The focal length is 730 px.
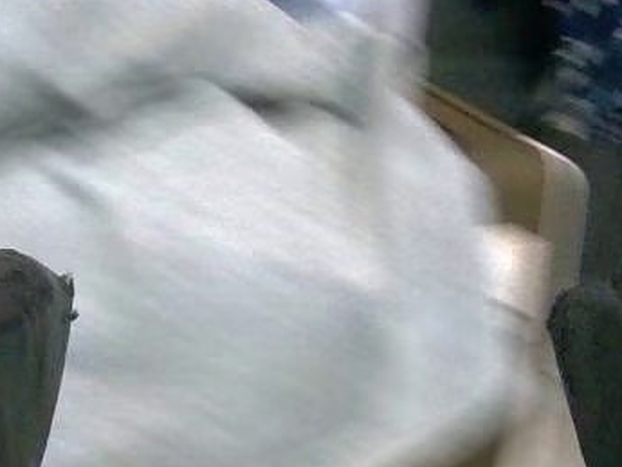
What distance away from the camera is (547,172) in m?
0.37

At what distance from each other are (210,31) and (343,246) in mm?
96

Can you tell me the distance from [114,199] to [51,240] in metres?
0.02

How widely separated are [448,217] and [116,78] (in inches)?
5.61

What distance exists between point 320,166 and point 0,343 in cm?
21.6

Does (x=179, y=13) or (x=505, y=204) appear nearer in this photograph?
(x=179, y=13)

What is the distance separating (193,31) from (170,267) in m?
0.10

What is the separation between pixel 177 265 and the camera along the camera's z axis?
0.775ft

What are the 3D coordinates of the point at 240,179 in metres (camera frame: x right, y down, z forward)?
(-0.025, -0.019, 0.259)

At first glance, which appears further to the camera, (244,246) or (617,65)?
(617,65)

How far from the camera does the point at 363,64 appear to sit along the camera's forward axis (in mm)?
312

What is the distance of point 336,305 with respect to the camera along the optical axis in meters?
0.26

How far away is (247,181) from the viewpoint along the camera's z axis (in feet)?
0.85

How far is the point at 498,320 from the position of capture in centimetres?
31.9

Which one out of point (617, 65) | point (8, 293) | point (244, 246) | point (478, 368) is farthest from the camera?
point (617, 65)

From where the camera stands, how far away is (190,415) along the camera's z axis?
9.42 inches

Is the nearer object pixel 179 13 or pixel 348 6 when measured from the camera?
pixel 179 13

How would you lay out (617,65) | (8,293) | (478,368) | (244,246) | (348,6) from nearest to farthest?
(8,293) < (244,246) < (478,368) < (348,6) < (617,65)

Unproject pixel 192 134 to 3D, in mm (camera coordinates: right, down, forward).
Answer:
(-42, -35, 259)

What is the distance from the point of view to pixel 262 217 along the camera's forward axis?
0.26 meters

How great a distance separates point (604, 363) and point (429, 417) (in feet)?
0.68

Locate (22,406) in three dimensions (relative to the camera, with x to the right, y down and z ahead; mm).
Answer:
(-32, 19, 80)

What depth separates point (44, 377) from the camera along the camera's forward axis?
0.294 ft
